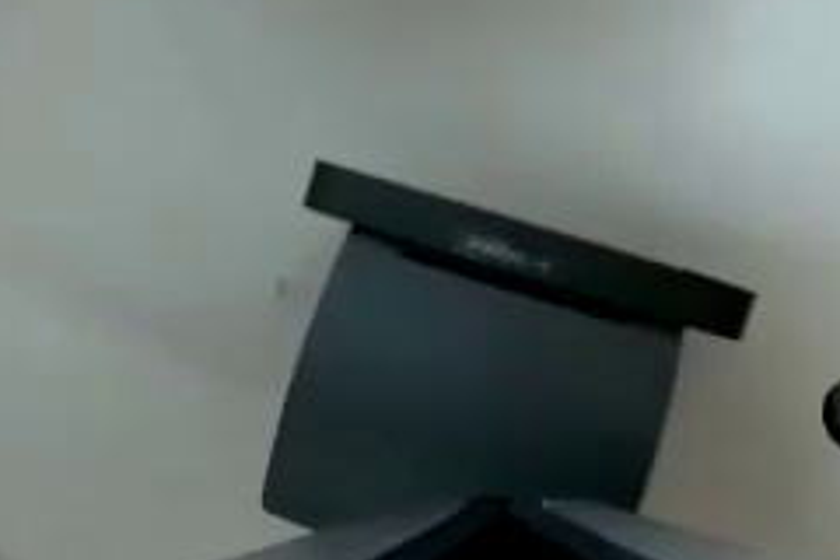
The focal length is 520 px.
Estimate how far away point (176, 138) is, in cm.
30.2
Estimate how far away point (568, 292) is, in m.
0.18
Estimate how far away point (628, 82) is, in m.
0.29
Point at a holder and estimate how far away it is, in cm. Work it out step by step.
Location: (481, 365)
Edges: (306, 341), (654, 445)
Apparent span = √((654 − 306)² + (445 − 341)²) = 363 px
Real span ≈ 12.7 cm
Depth = focal length × real span ÷ apparent span = 520 × 12.7 ÷ 363 = 18.2 cm
